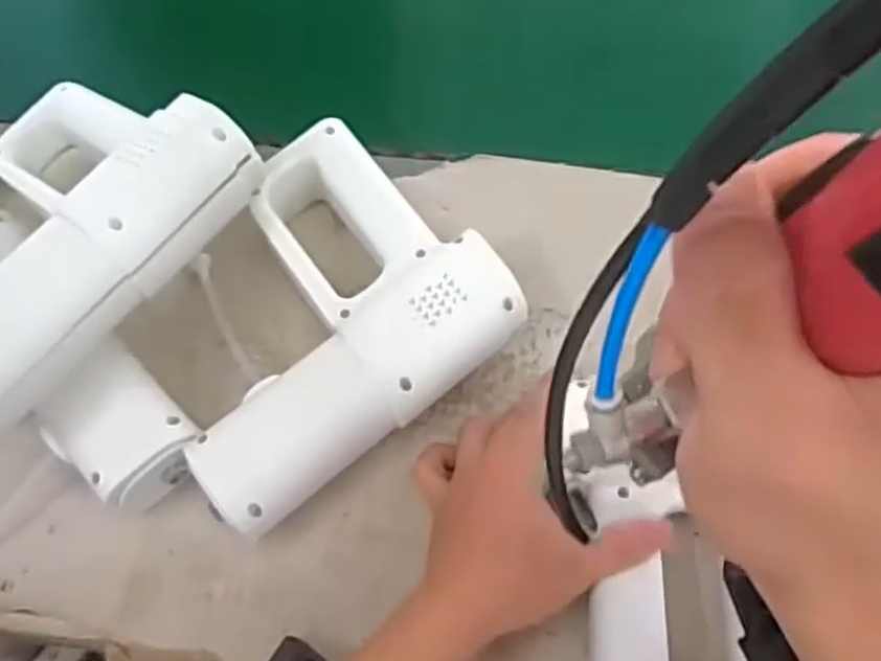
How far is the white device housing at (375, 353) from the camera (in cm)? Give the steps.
Opposite edges: (188, 467), (476, 231)
True span ≈ 22.5 cm
Apparent span = √((476 − 188)² + (467 − 231)²) = 372 px
Focal length ≈ 800 px
Depth = focal length × true span ÷ apparent span = 800 × 22.5 ÷ 372 = 48.4 cm
